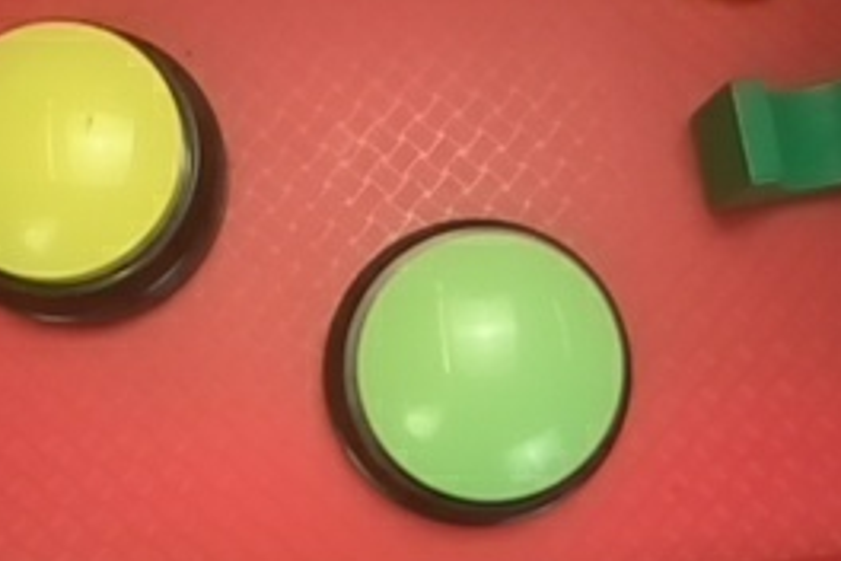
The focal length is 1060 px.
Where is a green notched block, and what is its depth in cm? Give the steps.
Location: (772, 145)
Endpoints: (812, 88), (832, 188)
Size in the image = √((832 - 812)² + (188 - 88)²) = 102 px
Real size ≈ 3.0 cm
Distance from the camera = focal length · real size / size in the image = 1060 · 3.0 / 102 = 31.2 cm
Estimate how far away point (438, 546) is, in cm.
30.8
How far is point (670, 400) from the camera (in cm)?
31.2
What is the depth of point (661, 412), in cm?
31.2
